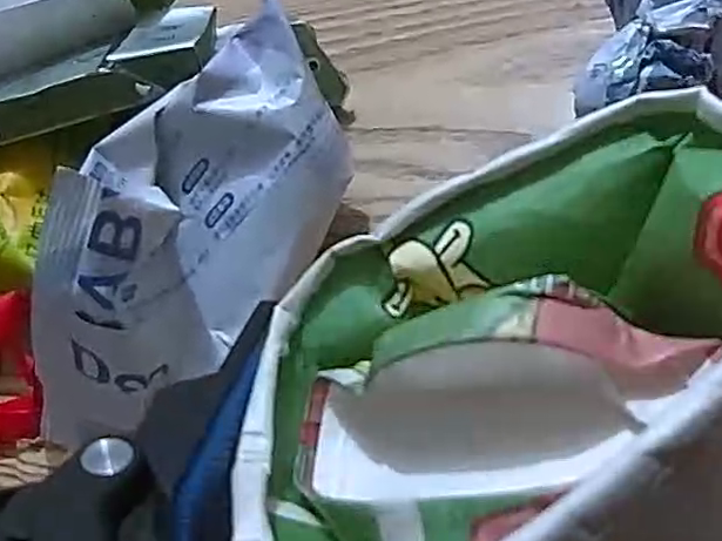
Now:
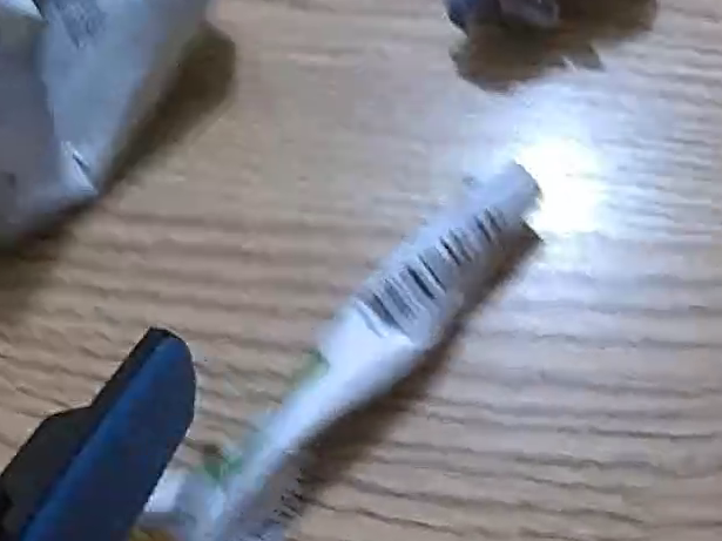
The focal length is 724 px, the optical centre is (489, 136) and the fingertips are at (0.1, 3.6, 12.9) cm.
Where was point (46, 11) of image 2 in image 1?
[181, 204]
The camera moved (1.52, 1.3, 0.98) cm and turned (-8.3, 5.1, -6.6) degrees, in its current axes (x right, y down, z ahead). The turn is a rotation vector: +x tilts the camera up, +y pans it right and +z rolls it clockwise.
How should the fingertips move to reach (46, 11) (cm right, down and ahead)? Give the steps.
Same point in image 1: (181, 204)
Lens distortion: too large to triangulate
Estimated depth ≈ 14.6 cm
Right of the camera ≈ -10.5 cm
Down from the camera ≈ -3.0 cm
From the fingertips = (right, down, depth) - fingertips = (-10.5, -3.0, 14.6) - (0.1, 3.6, 12.9) = (-10.6, -6.6, 1.7) cm
If I closed now, would that point be between the fingertips? no
